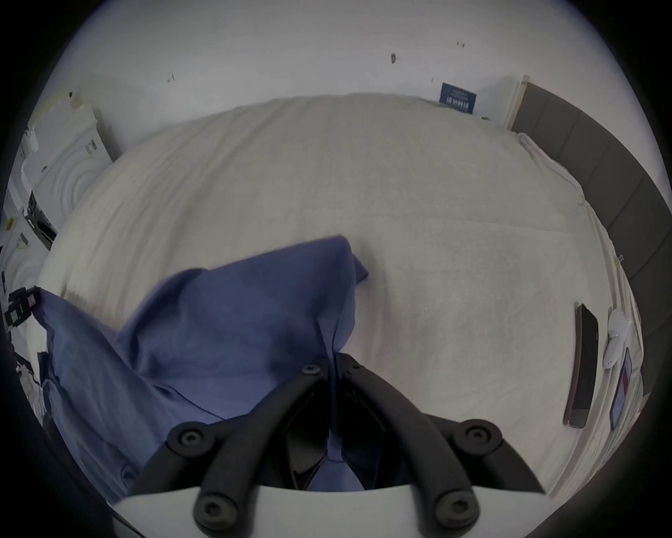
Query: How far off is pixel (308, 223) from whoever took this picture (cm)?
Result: about 17.7 cm
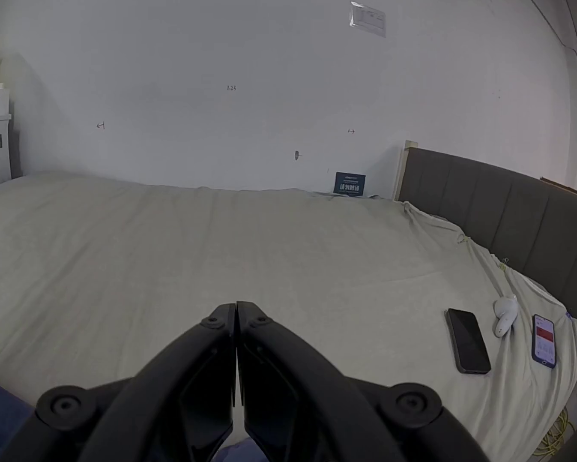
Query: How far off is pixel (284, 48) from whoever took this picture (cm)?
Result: about 91.2 cm
